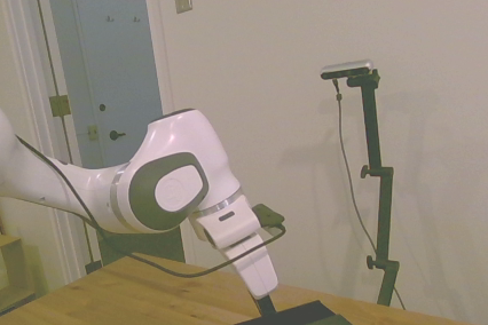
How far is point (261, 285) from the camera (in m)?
0.565
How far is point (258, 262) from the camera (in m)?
0.562
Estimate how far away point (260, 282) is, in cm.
56.4
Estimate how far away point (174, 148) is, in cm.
56.0
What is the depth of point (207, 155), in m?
0.581
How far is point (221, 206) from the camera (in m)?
0.595
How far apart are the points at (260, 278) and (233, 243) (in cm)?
5.7
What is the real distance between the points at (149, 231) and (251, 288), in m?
0.147
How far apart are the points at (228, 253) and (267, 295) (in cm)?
13.7
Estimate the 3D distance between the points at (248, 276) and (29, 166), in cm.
29.9
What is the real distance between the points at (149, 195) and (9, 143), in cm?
15.7
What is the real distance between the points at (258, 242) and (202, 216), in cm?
8.6
